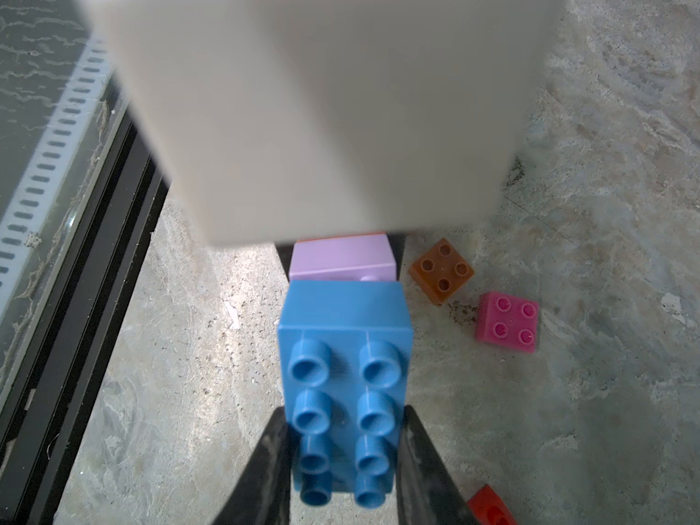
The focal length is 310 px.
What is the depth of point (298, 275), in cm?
9.5
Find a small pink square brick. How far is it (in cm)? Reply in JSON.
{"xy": [506, 314], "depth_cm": 20.3}
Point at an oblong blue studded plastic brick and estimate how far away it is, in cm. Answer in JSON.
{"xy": [377, 357], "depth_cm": 7.3}
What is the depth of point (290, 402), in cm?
8.3
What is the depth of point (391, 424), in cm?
8.0
